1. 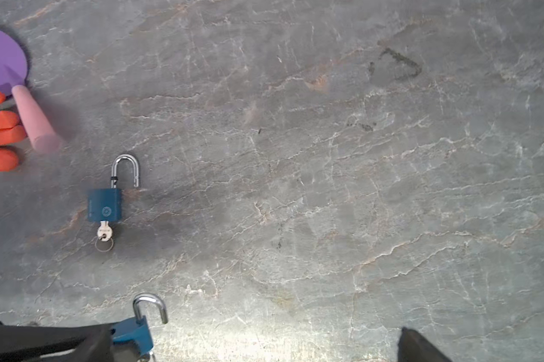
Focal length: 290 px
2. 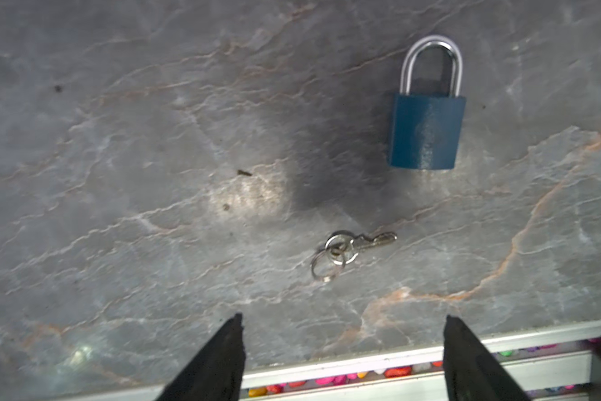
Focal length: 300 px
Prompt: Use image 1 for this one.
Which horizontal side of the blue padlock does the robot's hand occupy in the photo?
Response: right

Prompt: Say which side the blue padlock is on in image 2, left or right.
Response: right

